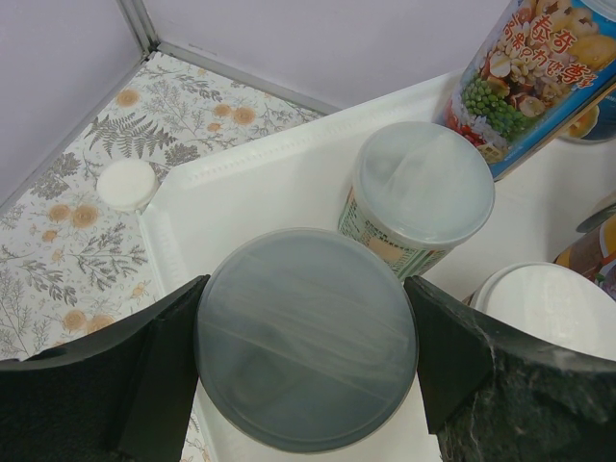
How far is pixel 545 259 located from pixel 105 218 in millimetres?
571

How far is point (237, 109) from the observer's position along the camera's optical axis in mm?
663

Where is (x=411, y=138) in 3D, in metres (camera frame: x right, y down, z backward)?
(0.049, -0.048, -0.184)

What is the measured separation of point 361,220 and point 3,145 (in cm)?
65.2

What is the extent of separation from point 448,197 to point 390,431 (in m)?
0.120

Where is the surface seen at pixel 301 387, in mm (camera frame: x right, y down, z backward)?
(-3, 48, -119)

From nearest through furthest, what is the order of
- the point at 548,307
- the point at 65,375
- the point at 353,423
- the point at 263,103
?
1. the point at 65,375
2. the point at 353,423
3. the point at 548,307
4. the point at 263,103

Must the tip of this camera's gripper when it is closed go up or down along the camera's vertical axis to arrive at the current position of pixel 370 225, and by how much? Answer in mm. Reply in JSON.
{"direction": "up", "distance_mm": 23}

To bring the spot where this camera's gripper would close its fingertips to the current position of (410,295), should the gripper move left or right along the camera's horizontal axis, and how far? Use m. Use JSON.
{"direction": "right", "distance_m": 0.036}

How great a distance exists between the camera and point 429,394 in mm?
116

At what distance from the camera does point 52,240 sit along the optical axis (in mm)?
553

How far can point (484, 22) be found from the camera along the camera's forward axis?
0.449m

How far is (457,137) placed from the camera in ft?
0.607

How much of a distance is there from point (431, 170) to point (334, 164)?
92 millimetres

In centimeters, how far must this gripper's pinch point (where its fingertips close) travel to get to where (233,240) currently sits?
9.1

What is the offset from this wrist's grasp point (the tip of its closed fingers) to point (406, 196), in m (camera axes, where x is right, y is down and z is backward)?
(0.044, -0.036, -0.021)

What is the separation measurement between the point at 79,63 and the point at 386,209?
69.6 centimetres

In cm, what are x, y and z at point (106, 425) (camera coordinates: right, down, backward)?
(-4.0, 3.7, -7.2)

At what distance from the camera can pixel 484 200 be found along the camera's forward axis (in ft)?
0.571

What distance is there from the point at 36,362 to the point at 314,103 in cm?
66.2

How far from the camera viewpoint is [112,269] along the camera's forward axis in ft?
1.761

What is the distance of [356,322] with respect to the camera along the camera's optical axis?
12.7cm

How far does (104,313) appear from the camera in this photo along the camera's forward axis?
511mm

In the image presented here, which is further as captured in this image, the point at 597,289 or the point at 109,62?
the point at 109,62

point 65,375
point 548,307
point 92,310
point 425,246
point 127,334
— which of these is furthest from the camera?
point 92,310

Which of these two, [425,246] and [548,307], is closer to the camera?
[548,307]
